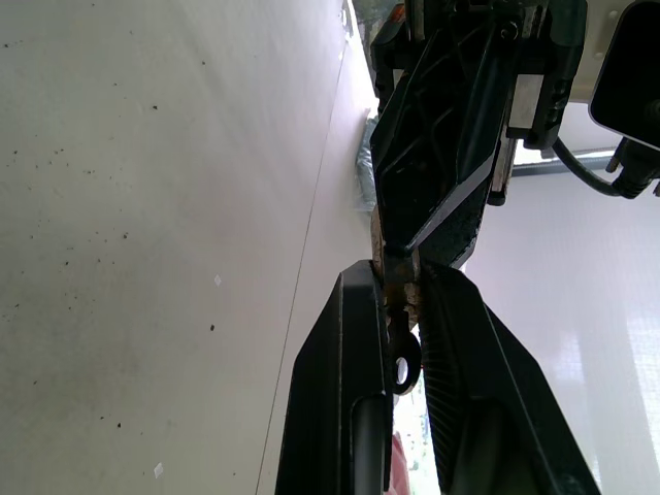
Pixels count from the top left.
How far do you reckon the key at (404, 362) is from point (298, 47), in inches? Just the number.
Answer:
16.2
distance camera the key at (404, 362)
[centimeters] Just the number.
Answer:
8.5
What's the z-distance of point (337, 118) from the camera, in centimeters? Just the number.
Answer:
53.0
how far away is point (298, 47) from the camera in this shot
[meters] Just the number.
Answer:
0.423
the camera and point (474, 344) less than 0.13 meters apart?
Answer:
Yes.
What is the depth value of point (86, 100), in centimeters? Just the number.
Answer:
17.2
